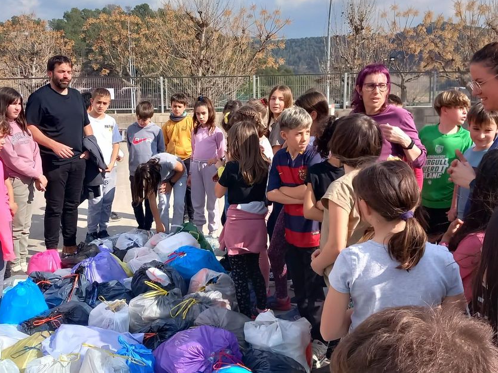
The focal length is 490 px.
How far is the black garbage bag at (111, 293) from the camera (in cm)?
355.9
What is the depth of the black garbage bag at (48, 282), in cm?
387.3
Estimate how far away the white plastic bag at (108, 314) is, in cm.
310.9
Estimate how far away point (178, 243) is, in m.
4.297
